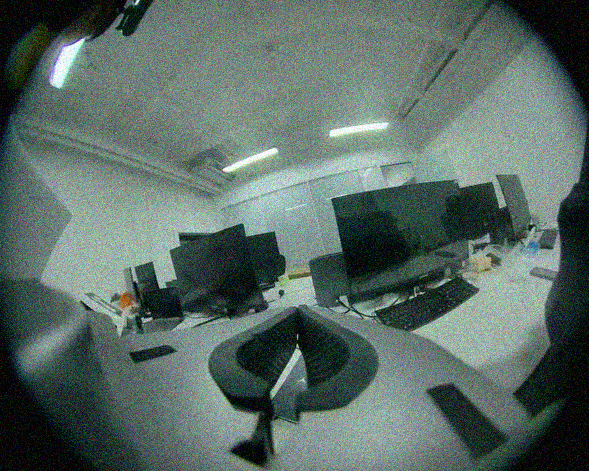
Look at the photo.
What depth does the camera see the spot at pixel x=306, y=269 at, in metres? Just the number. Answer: 3.17
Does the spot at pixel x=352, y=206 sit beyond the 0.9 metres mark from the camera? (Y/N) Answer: N.
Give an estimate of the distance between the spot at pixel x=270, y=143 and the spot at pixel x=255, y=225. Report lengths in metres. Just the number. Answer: 2.26
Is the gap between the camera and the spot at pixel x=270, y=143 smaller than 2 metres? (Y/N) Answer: N.
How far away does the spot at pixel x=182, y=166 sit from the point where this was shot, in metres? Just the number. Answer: 2.92
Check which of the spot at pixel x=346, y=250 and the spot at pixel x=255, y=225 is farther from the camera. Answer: spot at pixel x=255, y=225
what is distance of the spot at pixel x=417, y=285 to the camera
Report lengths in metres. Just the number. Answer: 0.47
